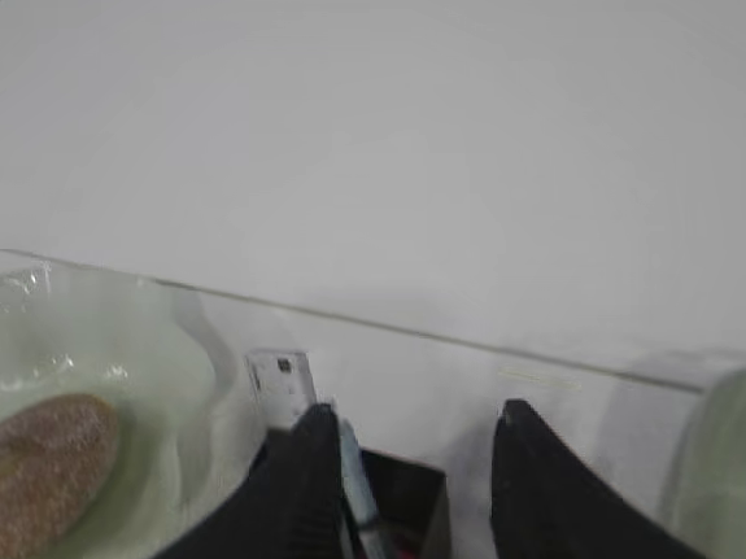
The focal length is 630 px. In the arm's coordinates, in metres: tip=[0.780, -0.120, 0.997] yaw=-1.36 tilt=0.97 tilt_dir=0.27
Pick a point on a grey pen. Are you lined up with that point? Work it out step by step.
Grey pen: at (382, 554)
Spot straight below the gripper: (436, 545)
Error right in the image ≈ -0.021 m
Error up in the image ≈ -0.003 m
Image right, in the arm's axes = (cos(yaw), sin(yaw)) = (cos(-1.36), sin(-1.36)) = (0.209, -0.978)
Image up, in the arm's axes = (-sin(yaw), cos(yaw)) = (0.978, 0.209)
Move = error right × image right + error up × image up = -0.021 × (0.209, -0.978) + (-0.003) × (0.978, 0.209) = (-0.007, 0.020) m
New position = tip + move = (0.780, -0.120) + (-0.007, 0.020) = (0.773, -0.100) m
Distance to move = √((-0.007)² + 0.020²) = 0.021 m
Lined up (within 0.02 m)? 0.021 ≥ 0.02, so no
